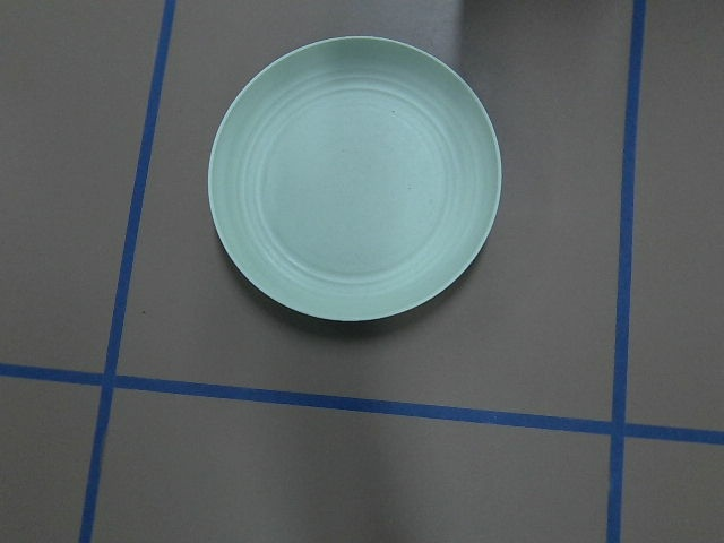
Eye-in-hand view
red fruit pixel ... not in this picture
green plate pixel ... (354,177)
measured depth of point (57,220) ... 0.449 m
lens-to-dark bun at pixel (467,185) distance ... not in frame
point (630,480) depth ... 0.407 m
